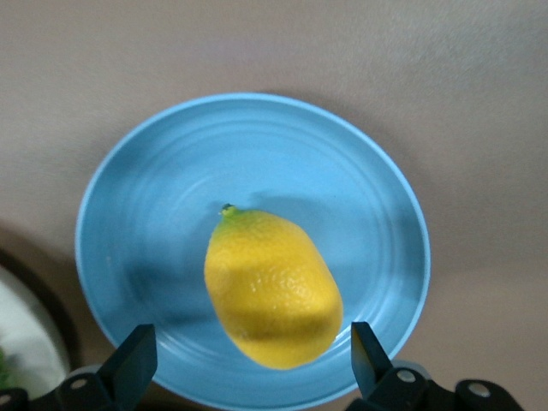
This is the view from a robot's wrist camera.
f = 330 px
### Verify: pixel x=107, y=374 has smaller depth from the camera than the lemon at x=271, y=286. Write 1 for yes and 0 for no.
1

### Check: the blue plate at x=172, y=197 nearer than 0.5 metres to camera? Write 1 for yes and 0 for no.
1

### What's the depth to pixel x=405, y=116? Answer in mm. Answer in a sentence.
The range from the camera to pixel x=405, y=116 is 181 millimetres.

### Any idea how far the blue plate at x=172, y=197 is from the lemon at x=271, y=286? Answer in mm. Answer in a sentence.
The real-world distance between the blue plate at x=172, y=197 and the lemon at x=271, y=286 is approximately 87 millimetres.

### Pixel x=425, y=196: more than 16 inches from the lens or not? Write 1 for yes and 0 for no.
0

